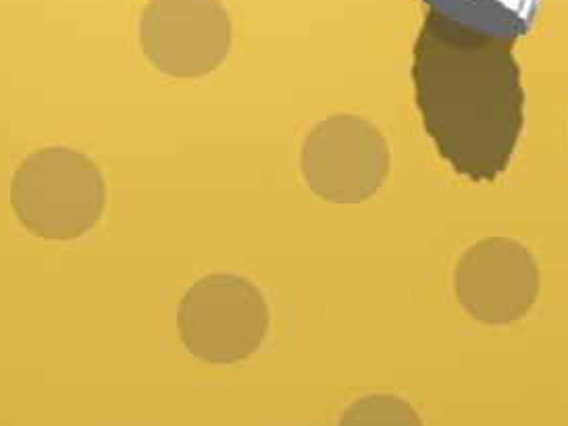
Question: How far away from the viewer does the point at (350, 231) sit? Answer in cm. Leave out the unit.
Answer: 22.1

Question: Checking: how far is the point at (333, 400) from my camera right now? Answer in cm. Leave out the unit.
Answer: 21.9

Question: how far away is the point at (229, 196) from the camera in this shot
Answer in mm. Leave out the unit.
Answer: 218

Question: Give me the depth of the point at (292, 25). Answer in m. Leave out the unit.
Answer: 0.220

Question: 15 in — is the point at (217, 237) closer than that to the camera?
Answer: yes

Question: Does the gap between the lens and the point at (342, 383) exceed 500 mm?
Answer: no

